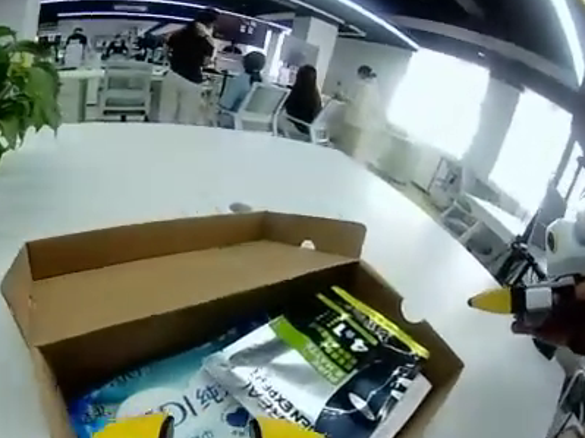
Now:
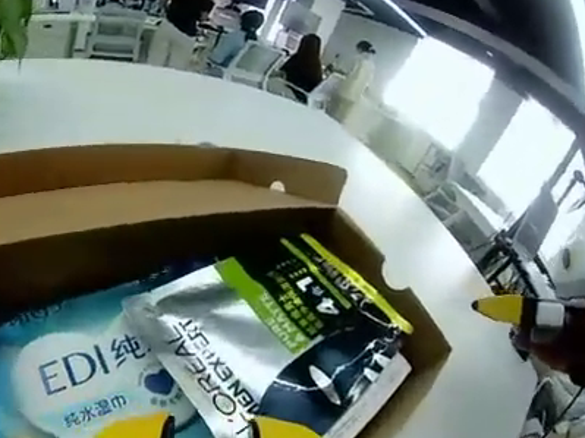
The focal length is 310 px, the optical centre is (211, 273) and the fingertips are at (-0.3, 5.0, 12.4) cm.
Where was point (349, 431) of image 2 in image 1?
out of view
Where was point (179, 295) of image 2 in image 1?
[245, 351]
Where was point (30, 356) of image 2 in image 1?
[130, 408]
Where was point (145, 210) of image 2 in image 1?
[211, 283]
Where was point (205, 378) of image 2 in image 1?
[273, 412]
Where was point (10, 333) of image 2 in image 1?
[112, 391]
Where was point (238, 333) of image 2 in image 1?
[293, 375]
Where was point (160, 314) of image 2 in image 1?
[233, 367]
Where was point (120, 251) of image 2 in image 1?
[194, 320]
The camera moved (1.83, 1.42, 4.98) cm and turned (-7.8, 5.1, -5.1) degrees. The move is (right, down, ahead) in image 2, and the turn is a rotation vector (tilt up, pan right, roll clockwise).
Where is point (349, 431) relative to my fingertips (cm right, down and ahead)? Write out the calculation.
In image 1: out of view, so can't triangulate
Depth ≈ 13.4 cm
Right of the camera ≈ 7.2 cm
Down from the camera ≈ 8.2 cm
Offset = (right, down, depth) - fingertips = (7.2, 8.2, 13.4) - (-0.3, 5.0, 12.4) = (7.5, 3.2, 1.0) cm
Between the fingers? no
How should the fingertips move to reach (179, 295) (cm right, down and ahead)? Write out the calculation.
In image 1: (245, 351)
Lens distortion: small
Corrected for the turn = (245, 351) rotated by (7.8, -5.1, 5.1) degrees = (212, 309)
Disparity in x = 212 - 179 = 33 px
Pixels from centre = 212 - 211 = 1 px
Depth = (focal length × move right - pixels from centre × move ahead) / disparity = (310 × 1.83 - 1 × 4.98) / 33 = (567.3 - 4.98) / 33 = 562.32 / 33 = 17.0 cm
Right of the camera = (x - centre x) × depth / focal length = (179 - 211) × 17.0 / 310 = -1.8 cm
Down from the camera = (y - centre y) × depth / focal length = (295 - 273) × 17.0 / 310 = 1.2 cm
Offset = (right, down, depth) - fingertips = (-1.8, 1.2, 17.0) - (-0.3, 5.0, 12.4) = (-1.5, -3.8, 4.6) cm
Between the fingers? no
